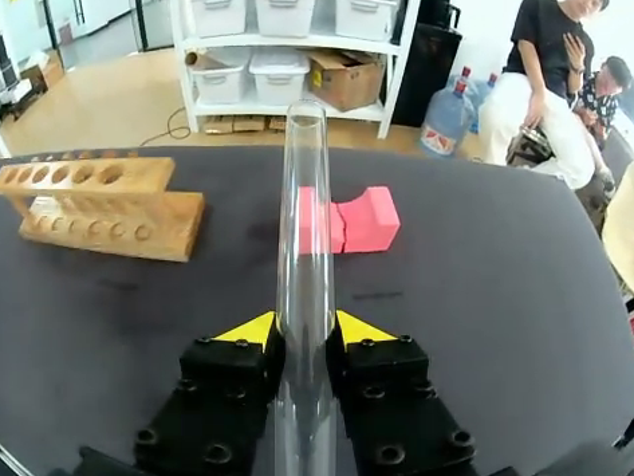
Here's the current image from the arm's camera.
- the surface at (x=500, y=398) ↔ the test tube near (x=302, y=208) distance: 9.0 inches.
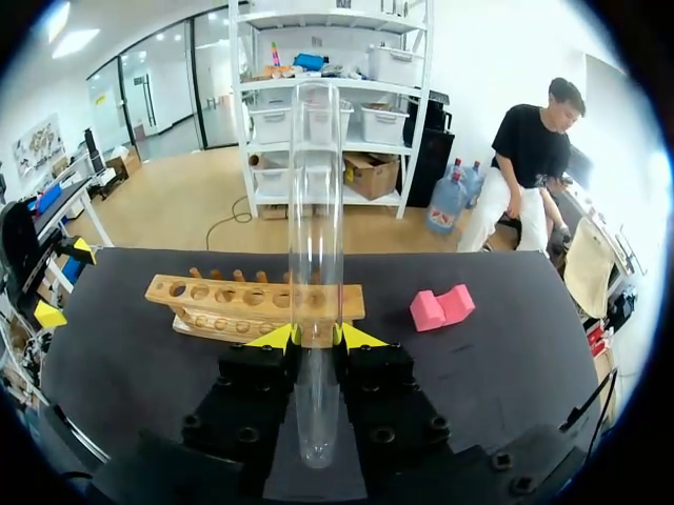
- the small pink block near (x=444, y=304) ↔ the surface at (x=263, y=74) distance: 55.9 inches.
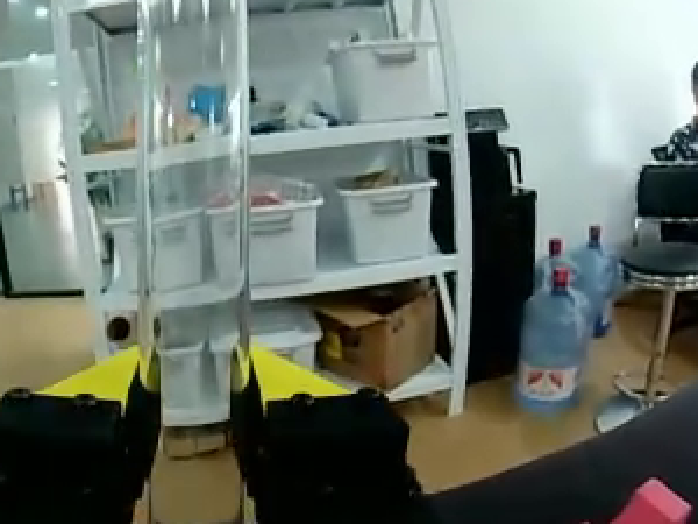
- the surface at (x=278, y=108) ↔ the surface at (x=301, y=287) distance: 22.6 inches.
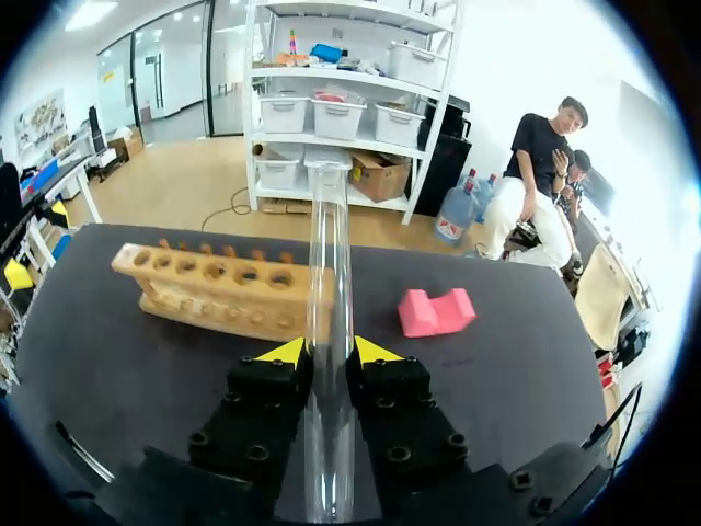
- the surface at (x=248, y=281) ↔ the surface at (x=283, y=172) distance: 54.8 inches.
